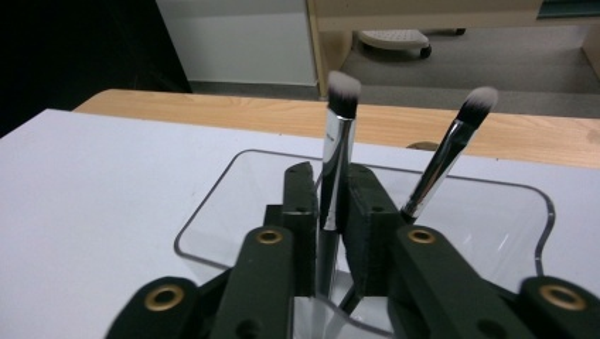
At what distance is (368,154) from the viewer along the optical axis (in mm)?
283

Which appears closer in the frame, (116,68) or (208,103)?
(208,103)

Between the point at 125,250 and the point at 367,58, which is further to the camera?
the point at 367,58

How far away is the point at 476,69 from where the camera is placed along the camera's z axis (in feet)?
4.792

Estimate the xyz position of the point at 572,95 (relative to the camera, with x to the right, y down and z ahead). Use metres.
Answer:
(1.096, -0.296, 1.226)

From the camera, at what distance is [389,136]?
0.328 meters

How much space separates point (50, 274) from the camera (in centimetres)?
24.3

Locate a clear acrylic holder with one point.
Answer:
(212, 205)

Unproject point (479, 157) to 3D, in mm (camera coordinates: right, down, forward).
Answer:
(151, -10, 258)

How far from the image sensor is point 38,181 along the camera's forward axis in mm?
340

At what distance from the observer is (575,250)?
0.625ft

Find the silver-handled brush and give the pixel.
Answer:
[340,133]

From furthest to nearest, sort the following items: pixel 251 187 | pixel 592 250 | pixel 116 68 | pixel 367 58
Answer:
pixel 367 58
pixel 116 68
pixel 592 250
pixel 251 187

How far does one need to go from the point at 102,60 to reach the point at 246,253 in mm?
1565

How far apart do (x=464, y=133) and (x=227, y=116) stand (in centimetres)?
34.2

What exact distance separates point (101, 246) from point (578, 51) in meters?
1.982

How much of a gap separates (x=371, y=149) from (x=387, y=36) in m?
1.546

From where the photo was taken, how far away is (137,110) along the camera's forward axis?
46.3cm

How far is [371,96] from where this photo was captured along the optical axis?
1442mm
